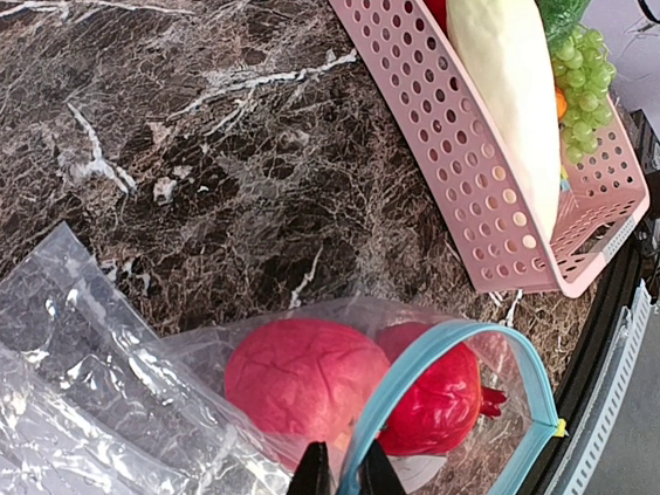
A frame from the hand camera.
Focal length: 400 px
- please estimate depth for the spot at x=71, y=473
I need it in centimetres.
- 15.6 cm.
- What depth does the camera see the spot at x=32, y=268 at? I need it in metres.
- 0.172 m.
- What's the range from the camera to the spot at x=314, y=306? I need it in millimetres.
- 232 mm.
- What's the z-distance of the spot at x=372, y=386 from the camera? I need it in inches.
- 5.4 in.
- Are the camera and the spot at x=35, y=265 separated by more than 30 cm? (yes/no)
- No.
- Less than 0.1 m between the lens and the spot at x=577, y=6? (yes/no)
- No.
